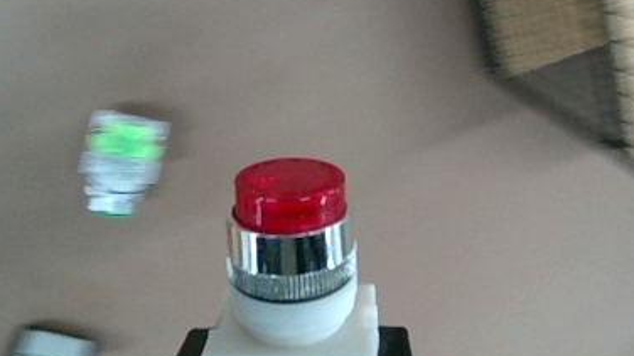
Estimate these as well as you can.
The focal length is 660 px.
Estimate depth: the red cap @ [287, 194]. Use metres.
0.133 metres

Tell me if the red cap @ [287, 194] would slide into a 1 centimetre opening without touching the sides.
no

